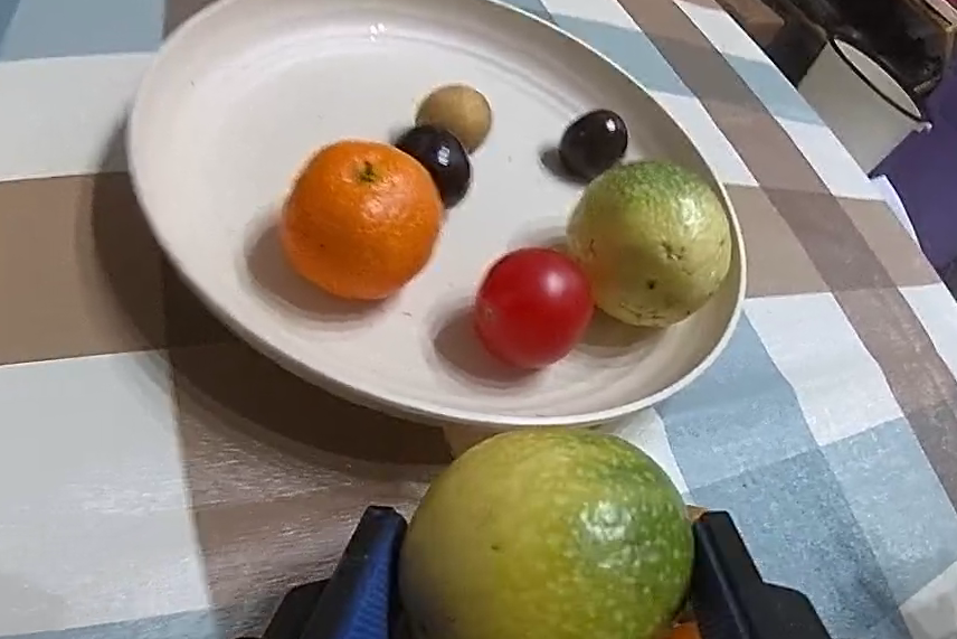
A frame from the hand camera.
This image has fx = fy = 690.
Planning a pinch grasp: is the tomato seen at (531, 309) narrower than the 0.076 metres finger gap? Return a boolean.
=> true
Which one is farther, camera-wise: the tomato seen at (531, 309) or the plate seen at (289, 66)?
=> Of the pair the tomato seen at (531, 309) and the plate seen at (289, 66), the one farther out is the plate.
